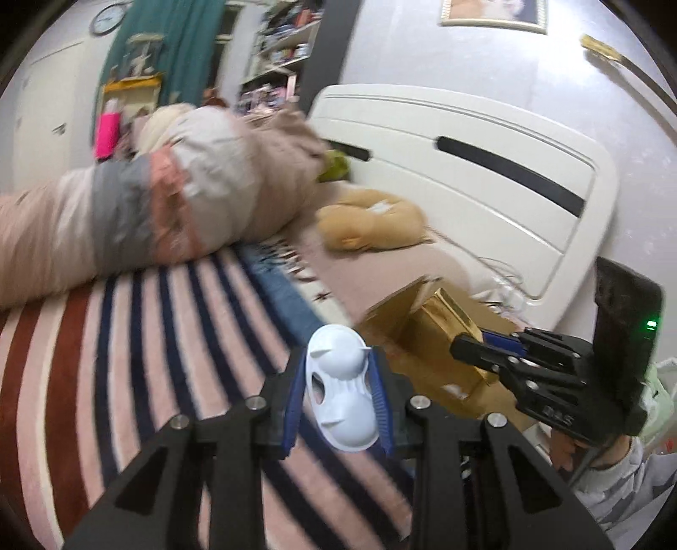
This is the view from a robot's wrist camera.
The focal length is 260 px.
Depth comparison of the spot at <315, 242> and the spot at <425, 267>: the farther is the spot at <315, 242>.
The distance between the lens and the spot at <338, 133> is 44 inches.
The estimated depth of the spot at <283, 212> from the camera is 26 inches.
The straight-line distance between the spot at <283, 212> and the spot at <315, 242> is 5 inches.
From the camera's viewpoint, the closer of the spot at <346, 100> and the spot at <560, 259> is the spot at <560, 259>.
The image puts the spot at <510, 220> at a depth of 24 inches.
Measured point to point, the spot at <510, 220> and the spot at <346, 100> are 38 inches apart.
